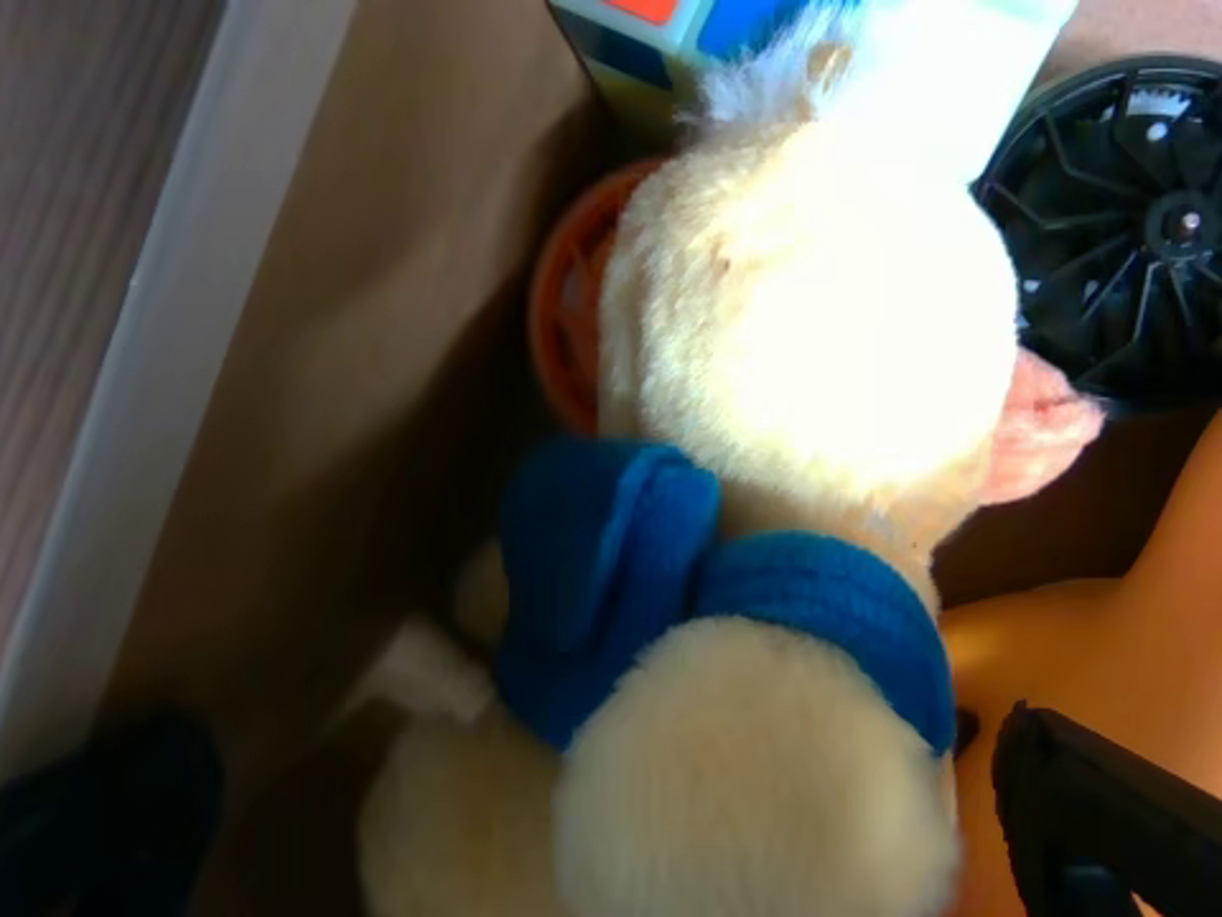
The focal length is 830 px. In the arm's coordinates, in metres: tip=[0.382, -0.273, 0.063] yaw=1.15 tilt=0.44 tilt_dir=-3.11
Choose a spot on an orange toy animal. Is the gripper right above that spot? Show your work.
Orange toy animal: at (1220, 661)
Going straight down, the gripper lands at: (661, 611)
Gap right in the image ≈ 0.070 m
Gap up in the image ≈ 0.012 m (measured in the arm's xy plane; from this camera angle, the point appears below the landing spot)
Image right, in the arm's axes = (cos(yaw), sin(yaw)) = (cos(1.15), sin(1.15)) = (0.408, 0.913)
Image up, in the arm's axes = (-sin(yaw), cos(yaw)) = (-0.913, 0.408)
Move = gap right × image right + gap up × image up = 0.070 × (0.408, 0.913) + 0.012 × (-0.913, 0.408) = (0.018, 0.069) m
Goal = tip + move = (0.382, -0.273) + (0.018, 0.069) = (0.400, -0.204) m
Length of the move = √(0.018² + 0.069²) = 0.071 m
Lined up (within 0.02 m)? 0.071 ≥ 0.02, so no
